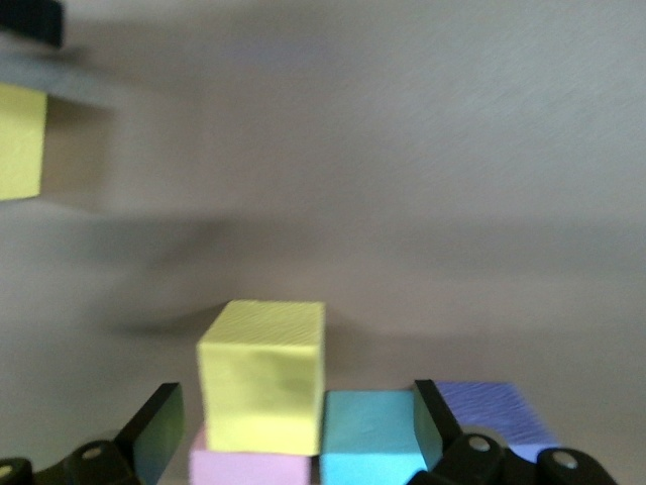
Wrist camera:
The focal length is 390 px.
<question>Would shifting the light-blue cube @ <368, 440> to the left, in the camera's view, reduce its clearance from the pink cube @ <247, 470>?</question>
<answer>yes</answer>
<question>Which piece, right or left, would the pink cube @ <247, 470> land in if the picture were sliced top to bottom at a point between the pink cube @ <247, 470> and the light-blue cube @ <368, 440>?</question>
<answer>left</answer>
